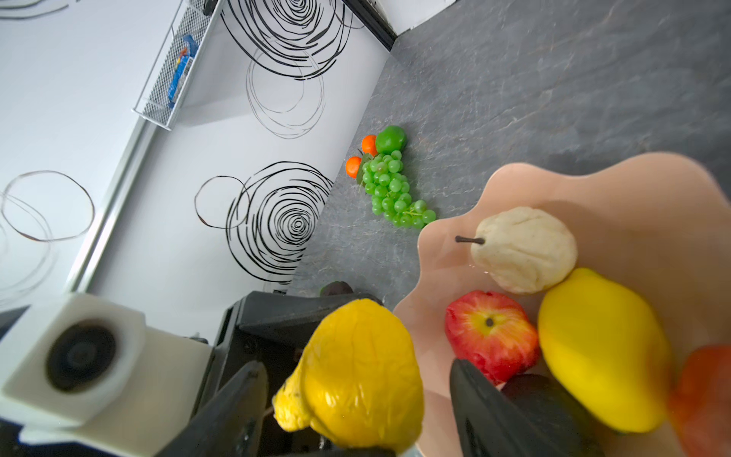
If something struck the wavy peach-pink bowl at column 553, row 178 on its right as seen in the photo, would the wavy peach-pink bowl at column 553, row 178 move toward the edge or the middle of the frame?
the middle

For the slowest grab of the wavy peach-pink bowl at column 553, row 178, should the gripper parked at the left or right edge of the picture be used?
left

